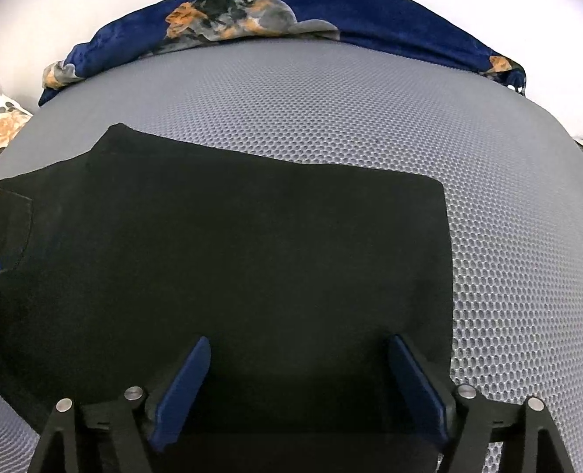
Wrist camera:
<question>The point at (212, 282) and the point at (178, 90): which is further from the camera?</question>
<answer>The point at (178, 90), it's more distant.</answer>
<question>Camera-to-point at (222, 219) range in cm?</question>
<answer>Roughly 15.2 cm from the viewpoint.</answer>
<question>For this image, determine the depth of the point at (234, 390). [cm]</question>
<answer>Close to 10.0 cm.</answer>
<question>Please report the distance between the lens and the point at (393, 213). [cm]</question>
<answer>Close to 14.8 cm.</answer>
